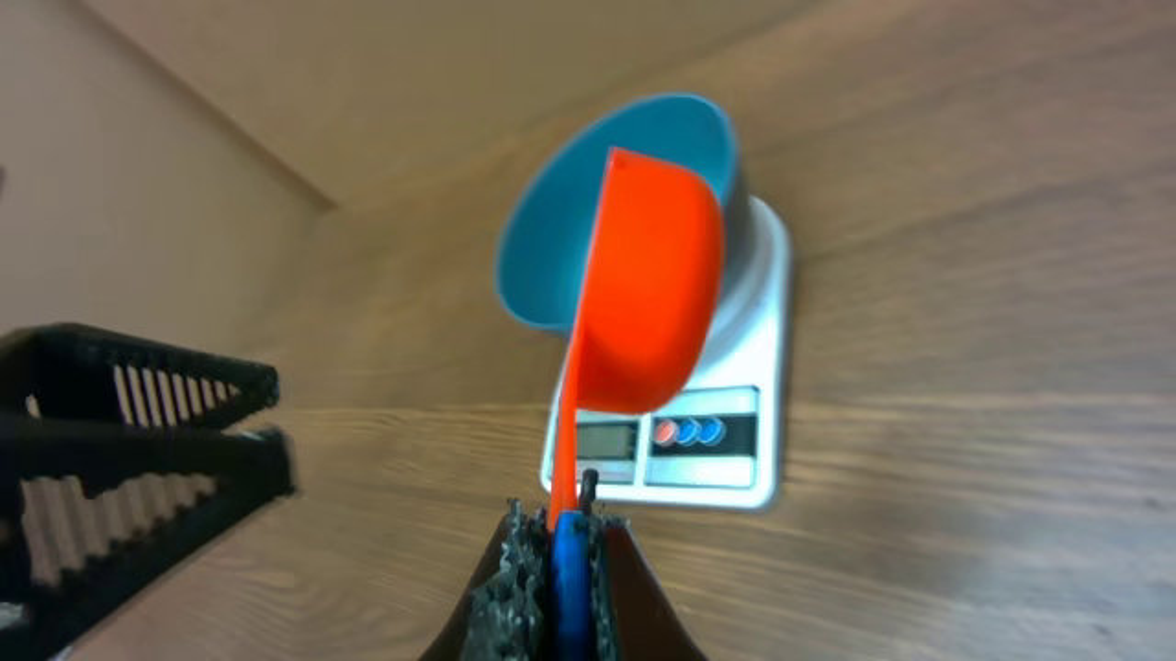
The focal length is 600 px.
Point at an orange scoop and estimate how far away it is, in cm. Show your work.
Pixel: (655, 254)
Edges: (571, 335), (695, 360)
Apparent size = sqrt((695 - 571)^2 + (360 - 335)^2) = 126 px
Actual size: about 2.6 cm
Distance = focal length * actual size / apparent size = 600 * 2.6 / 126 = 12.4 cm
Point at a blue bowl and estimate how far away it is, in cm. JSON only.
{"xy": [671, 127], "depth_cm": 38.7}
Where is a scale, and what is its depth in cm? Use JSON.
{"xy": [691, 452], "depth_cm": 33.1}
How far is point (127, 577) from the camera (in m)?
0.150
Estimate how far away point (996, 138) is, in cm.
33.8
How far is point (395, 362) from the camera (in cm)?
61.0
